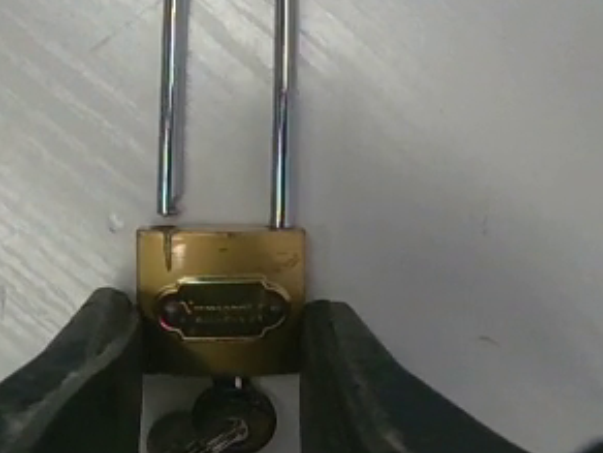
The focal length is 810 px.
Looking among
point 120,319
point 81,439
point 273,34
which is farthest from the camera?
point 273,34

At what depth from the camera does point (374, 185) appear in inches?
5.97

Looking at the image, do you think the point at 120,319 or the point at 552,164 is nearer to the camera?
the point at 120,319

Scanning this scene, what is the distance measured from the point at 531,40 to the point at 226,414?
3.45 inches

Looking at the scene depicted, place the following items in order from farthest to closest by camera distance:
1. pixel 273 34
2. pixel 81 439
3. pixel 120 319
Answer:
pixel 273 34 → pixel 120 319 → pixel 81 439

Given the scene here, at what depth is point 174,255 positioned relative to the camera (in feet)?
0.46

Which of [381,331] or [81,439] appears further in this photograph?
[381,331]

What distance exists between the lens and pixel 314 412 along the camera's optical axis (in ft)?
0.29

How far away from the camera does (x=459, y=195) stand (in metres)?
0.15

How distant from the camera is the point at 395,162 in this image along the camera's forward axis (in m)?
0.15

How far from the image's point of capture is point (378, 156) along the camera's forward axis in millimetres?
151

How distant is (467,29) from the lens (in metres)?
0.15

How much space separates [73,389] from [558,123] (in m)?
0.10

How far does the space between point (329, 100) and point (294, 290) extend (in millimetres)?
35

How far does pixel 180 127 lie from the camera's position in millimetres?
149

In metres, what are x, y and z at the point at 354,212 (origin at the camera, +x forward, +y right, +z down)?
(0.152, 0.010, -0.003)

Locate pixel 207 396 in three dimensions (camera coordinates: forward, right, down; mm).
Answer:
(148, -17, 31)

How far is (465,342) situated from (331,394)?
6.7 cm

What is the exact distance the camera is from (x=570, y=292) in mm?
156

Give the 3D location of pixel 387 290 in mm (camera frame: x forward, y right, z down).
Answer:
(154, 16, 12)

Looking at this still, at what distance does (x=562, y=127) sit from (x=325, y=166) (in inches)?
1.73

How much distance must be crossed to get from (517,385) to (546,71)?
5.9 centimetres

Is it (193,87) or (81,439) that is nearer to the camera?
(81,439)
